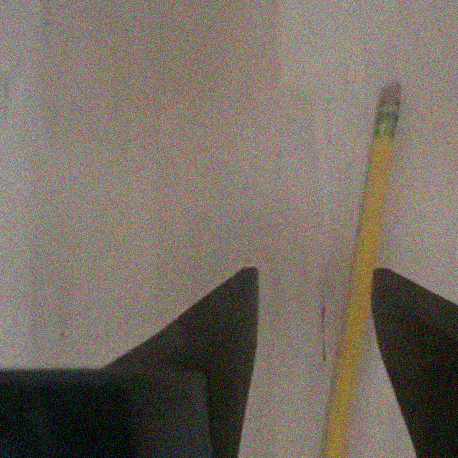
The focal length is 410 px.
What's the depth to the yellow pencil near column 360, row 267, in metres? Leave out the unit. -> 0.154
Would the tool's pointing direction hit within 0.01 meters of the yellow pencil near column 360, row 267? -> no
